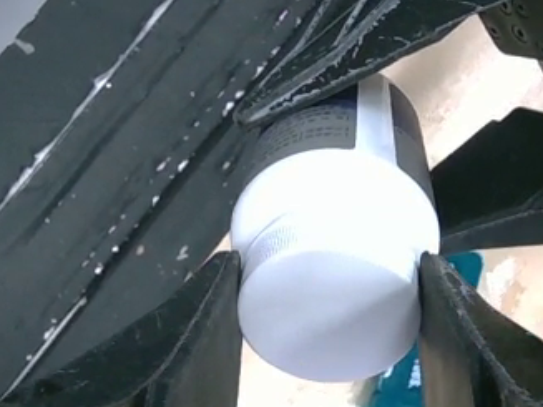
### Which lies at the greater depth: the spot at (135, 294) or the spot at (303, 140)?
The spot at (135, 294)

### Is the spot at (430, 228) in front of the spot at (4, 171), as seen from the camera?
Yep

### depth of the spot at (34, 354)
(Unit: cm) No need to be exact.
36 centimetres

